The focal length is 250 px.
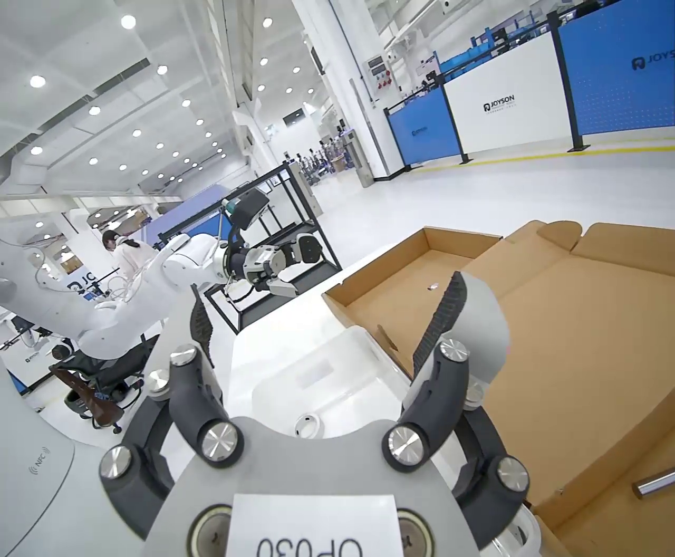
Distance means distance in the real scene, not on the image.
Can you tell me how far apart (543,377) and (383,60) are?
4890 millimetres

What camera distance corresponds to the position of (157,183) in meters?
5.50

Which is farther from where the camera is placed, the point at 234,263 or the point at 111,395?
the point at 111,395

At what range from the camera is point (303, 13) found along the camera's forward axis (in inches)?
130.59

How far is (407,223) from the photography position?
2690 millimetres

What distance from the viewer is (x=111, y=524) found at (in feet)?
1.04

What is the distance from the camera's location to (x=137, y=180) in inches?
211.10

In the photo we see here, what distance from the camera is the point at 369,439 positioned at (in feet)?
0.20

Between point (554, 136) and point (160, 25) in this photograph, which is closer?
point (554, 136)

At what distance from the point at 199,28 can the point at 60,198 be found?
12.378 ft

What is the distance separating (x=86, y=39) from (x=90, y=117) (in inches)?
59.61

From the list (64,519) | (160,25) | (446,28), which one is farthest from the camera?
(446,28)

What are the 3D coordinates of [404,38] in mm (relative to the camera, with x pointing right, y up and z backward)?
(1483, 4439, -4351)

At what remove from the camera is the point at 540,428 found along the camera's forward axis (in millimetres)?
218

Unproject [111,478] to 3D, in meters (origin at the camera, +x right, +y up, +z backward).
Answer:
(-0.052, -0.048, -0.061)

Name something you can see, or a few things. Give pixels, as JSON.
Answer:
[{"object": "steel rod", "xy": [654, 483]}]

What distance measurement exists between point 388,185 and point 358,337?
4448 mm

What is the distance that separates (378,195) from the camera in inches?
163.56
